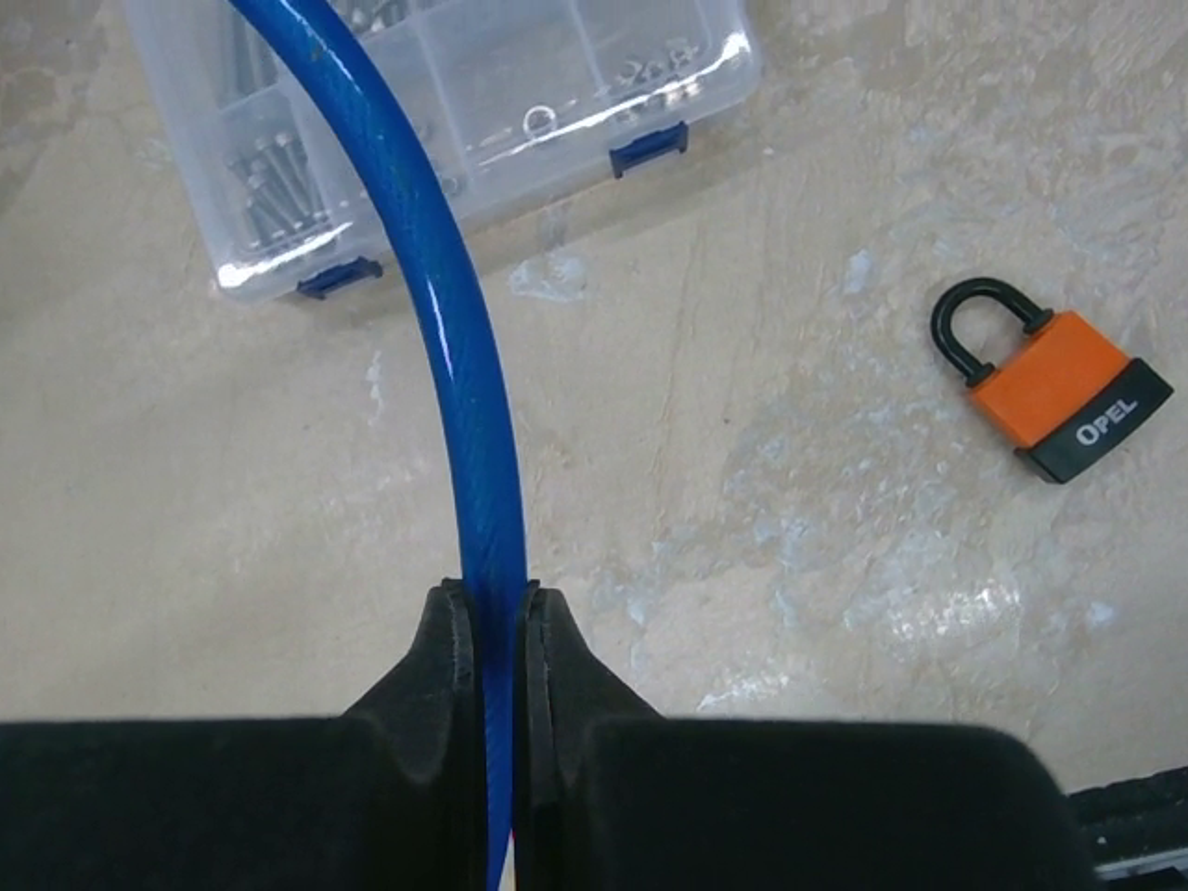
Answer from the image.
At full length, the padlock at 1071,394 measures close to 7.2 centimeters.
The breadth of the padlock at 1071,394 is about 4.3 centimeters.
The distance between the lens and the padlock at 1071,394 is 26.2 centimeters.
